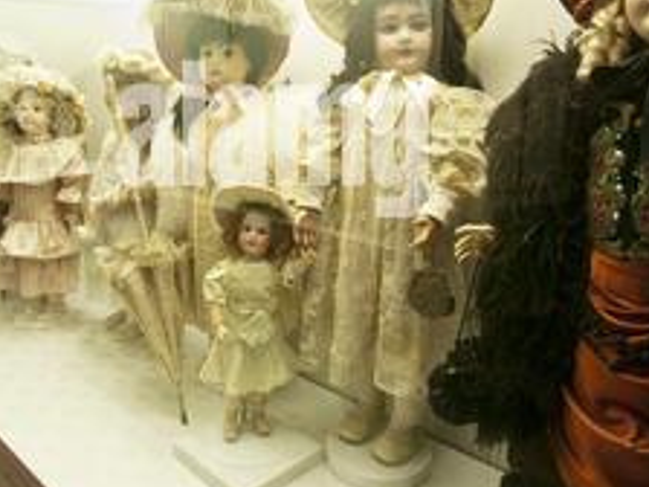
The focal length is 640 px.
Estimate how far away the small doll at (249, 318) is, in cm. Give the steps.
Edge pixels: (251, 197), (245, 433)
Physical size ≈ 34.0 cm
Size in pixels = √((251 − 245)² + (433 − 197)²) = 236 px
Distance from the camera = focal length × physical size / size in pixels = 640 × 34.0 / 236 = 92.2 cm
